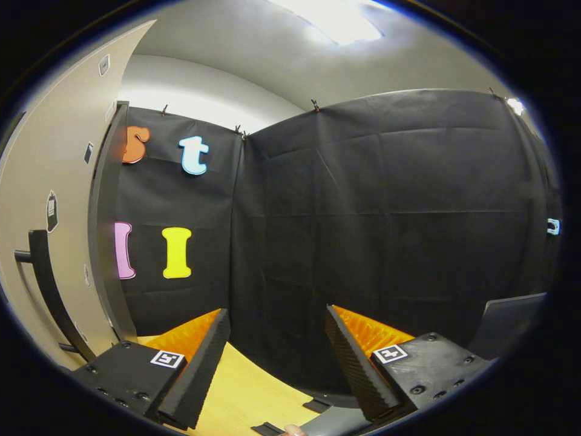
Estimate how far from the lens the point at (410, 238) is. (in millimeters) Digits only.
588
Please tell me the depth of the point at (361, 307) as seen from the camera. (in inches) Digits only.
25.6
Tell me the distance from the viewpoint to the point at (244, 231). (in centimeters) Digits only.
107.7
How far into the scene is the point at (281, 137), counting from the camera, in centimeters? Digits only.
98.2
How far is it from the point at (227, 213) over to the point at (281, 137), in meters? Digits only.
0.589
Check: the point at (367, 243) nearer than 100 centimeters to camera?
Yes.
